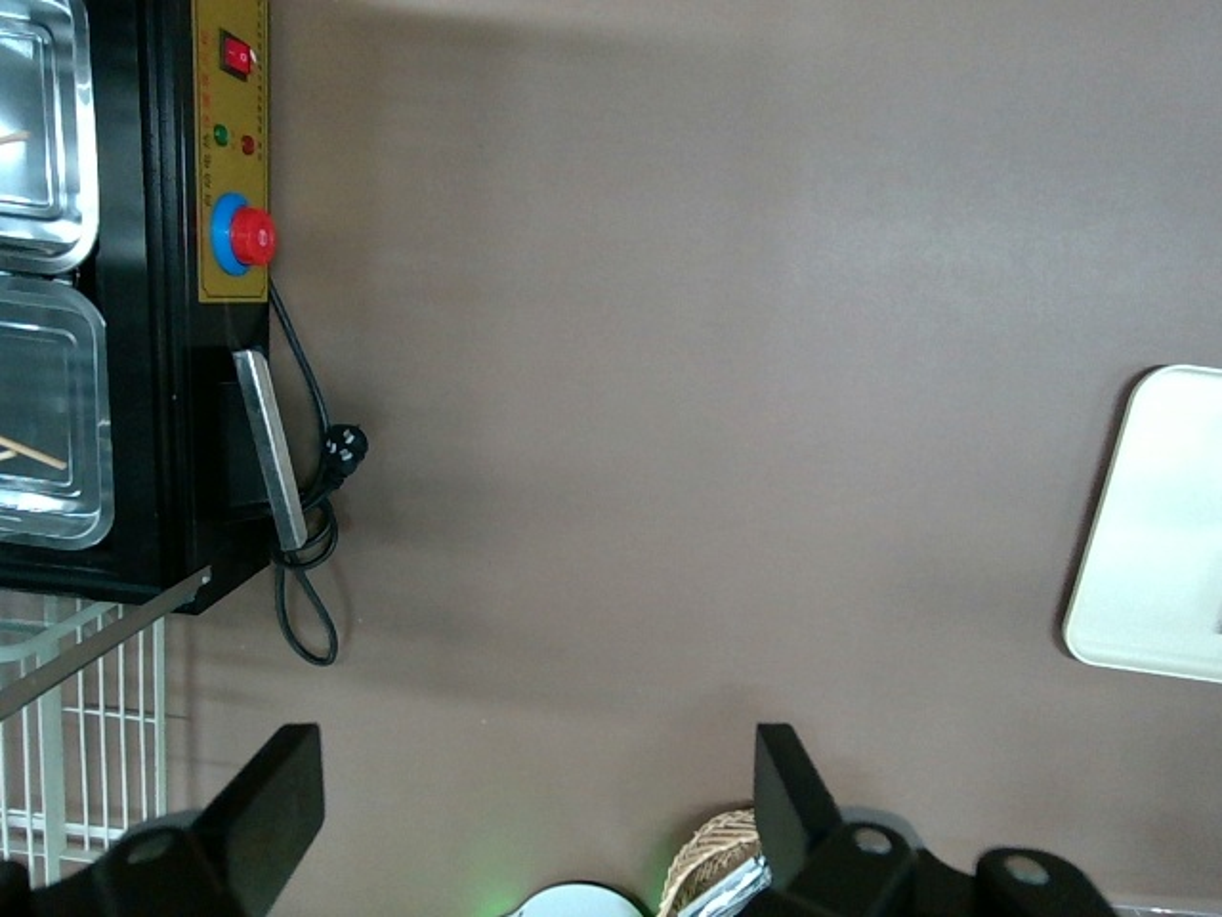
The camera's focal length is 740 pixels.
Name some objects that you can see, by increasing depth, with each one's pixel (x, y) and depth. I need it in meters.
- clear plastic container: [56, 463]; 0.496 m
- white plastic tray: [1146, 597]; 0.608 m
- wicker basket: [716, 849]; 0.650 m
- white wire basket: [83, 763]; 0.707 m

